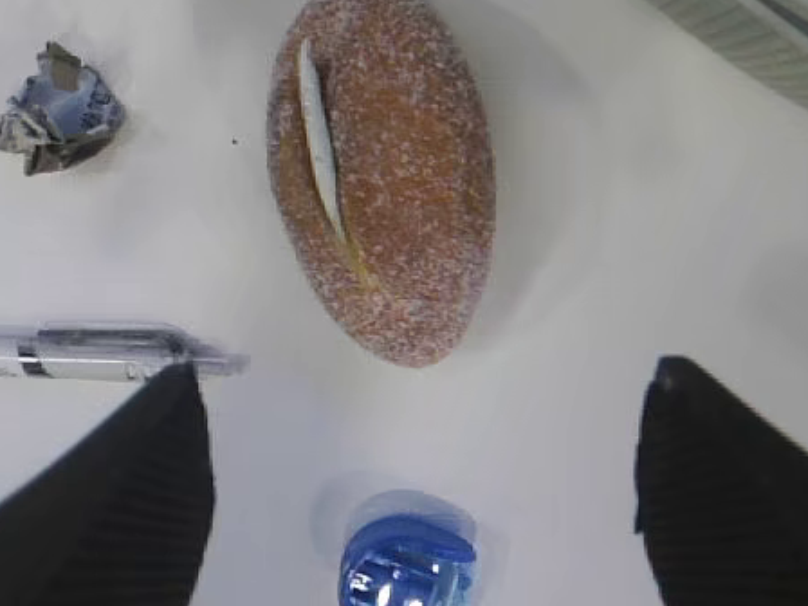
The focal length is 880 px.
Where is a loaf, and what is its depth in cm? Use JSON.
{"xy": [401, 280], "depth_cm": 24.2}
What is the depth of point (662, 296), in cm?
29.1
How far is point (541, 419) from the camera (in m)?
0.289
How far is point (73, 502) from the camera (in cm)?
8.3
